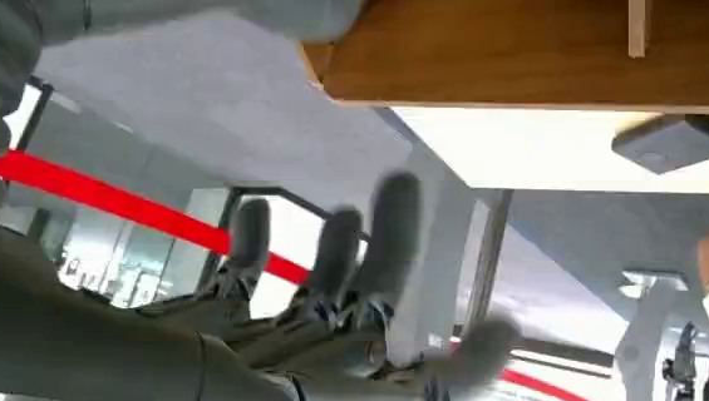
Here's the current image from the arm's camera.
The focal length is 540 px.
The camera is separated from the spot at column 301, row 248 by 3.680 m.
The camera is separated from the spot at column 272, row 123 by 2.533 m.
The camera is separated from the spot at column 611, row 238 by 2.868 m.
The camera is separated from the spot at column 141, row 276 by 3.645 m.
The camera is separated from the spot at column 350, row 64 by 0.183 m.
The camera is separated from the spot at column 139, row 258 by 3.643 m.
